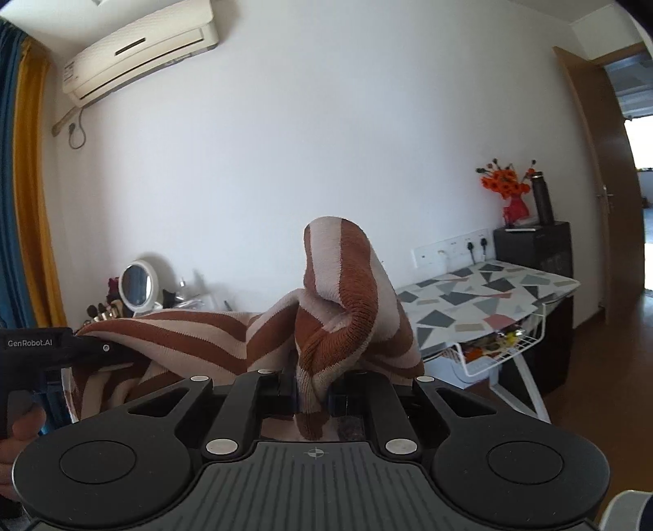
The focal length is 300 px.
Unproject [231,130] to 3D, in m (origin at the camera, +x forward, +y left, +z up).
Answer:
(1.232, 0.365, 0.697)

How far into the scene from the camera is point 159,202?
126.6 centimetres

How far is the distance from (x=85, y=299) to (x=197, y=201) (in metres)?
0.805

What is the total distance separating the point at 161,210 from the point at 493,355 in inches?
57.87

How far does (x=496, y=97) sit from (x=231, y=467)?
6.097 ft

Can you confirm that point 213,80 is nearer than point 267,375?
No

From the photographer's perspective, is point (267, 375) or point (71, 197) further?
point (71, 197)

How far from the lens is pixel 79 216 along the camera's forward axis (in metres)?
1.246

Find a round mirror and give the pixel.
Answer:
(137,283)

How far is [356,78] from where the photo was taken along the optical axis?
1193mm

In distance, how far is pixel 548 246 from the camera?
3.441 ft

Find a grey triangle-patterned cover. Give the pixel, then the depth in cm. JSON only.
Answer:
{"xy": [490, 293], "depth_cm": 100.1}

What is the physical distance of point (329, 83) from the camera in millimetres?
1199

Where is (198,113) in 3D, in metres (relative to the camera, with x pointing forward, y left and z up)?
(1.212, 0.536, 0.809)

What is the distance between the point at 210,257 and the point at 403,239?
2.851 ft

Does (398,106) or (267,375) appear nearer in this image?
(267,375)

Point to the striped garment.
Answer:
(343, 293)

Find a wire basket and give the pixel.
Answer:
[502,347]

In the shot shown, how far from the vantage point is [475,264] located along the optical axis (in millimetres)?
1387

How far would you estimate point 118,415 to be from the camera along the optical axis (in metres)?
0.062

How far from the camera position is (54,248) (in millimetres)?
1233
